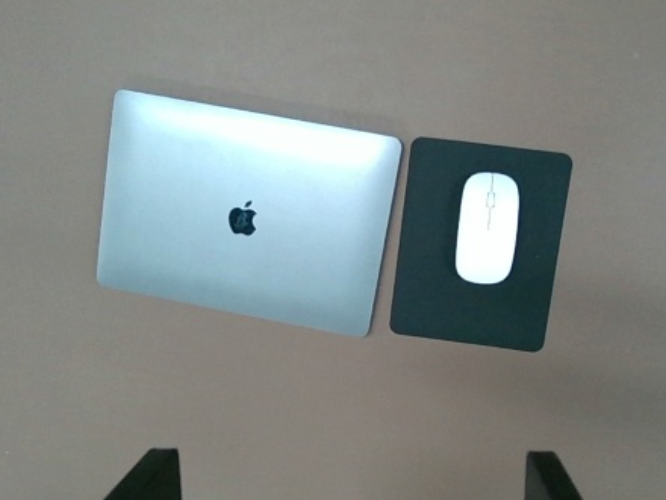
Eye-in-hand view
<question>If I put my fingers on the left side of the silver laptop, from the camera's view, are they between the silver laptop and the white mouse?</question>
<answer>No.</answer>
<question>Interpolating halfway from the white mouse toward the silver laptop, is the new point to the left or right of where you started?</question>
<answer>Left.</answer>
